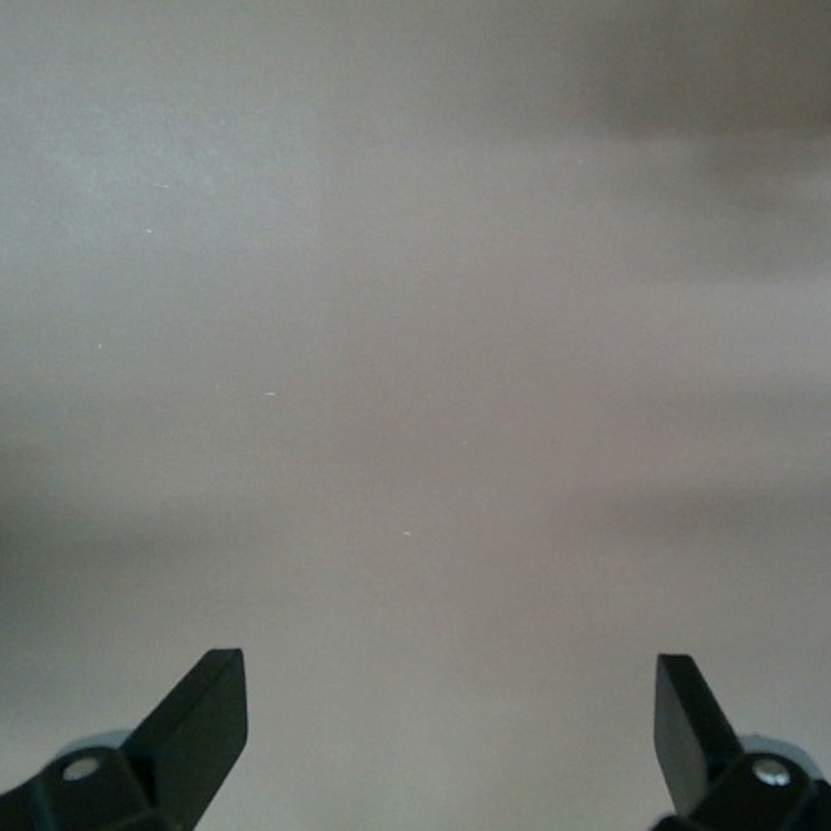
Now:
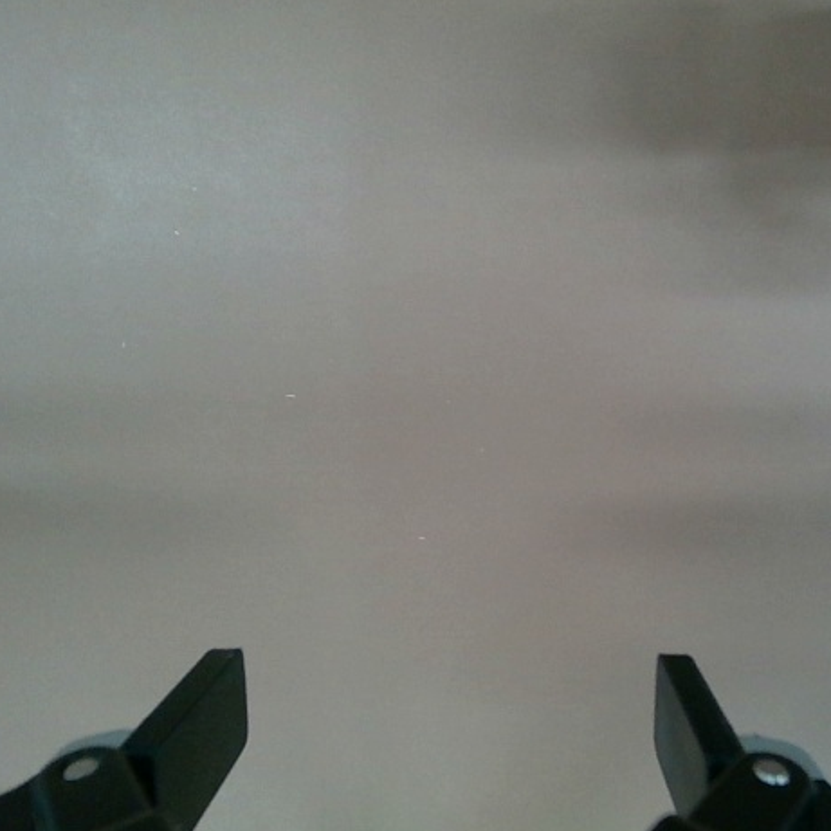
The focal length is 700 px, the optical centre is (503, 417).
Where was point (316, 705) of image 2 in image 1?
[307, 704]
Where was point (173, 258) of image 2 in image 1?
[147, 257]
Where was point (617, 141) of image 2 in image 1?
[592, 126]
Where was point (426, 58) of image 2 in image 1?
[396, 47]
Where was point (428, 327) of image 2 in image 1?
[406, 320]
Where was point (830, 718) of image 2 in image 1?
[824, 704]
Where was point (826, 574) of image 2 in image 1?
[817, 559]
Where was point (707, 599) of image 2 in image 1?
[697, 588]
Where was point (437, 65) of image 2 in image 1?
[407, 54]
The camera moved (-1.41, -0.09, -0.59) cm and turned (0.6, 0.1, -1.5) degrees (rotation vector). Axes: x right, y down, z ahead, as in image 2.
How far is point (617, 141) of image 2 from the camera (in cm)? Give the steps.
In image 1: (592, 126)
Lens distortion: small
Without the rotation = (592, 126) rotated by (-0.6, -0.1, 1.5) degrees = (598, 137)
Parallax in x = 598 - 617 = -19 px
Pixels from centre = 598 - 503 = 95 px
Depth = (focal length * move right - pixels from centre * move ahead) / parallax = (700 * (-1.41) - 95 * (-0.59)) / (-19) = (-987 - (-56.05)) / (-19) = -930.95 / (-19) = 49.0 cm
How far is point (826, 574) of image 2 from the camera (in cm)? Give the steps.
In image 1: (817, 559)
Lens distortion: small
Without the rotation = (817, 559) rotated by (-0.6, -0.1, 1.5) degrees = (812, 575)
Parallax in x = 812 - 826 = -14 px
Pixels from centre = 812 - 503 = 309 px
Depth = (focal length * move right - pixels from centre * move ahead) / parallax = (700 * (-1.41) - 309 * (-0.59)) / (-14) = (-987 - (-182.31)) / (-14) = -804.69 / (-14) = 57.5 cm
